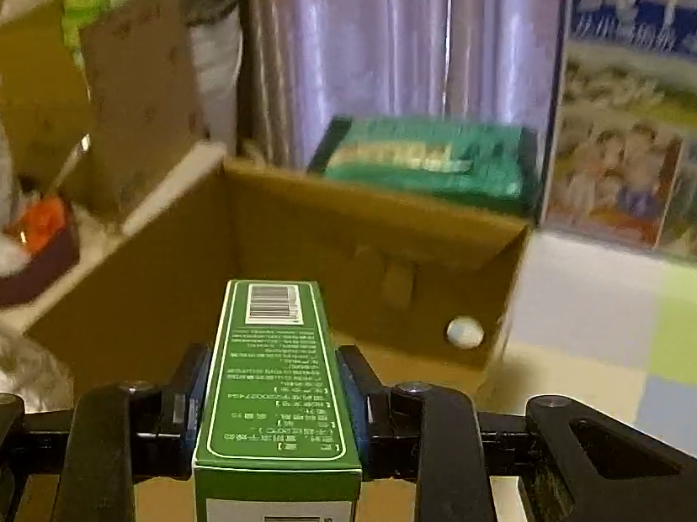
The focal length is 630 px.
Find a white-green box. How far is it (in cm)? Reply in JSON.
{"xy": [275, 452], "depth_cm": 8.8}
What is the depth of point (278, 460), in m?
0.087
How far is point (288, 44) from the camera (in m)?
1.603
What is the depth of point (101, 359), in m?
0.355
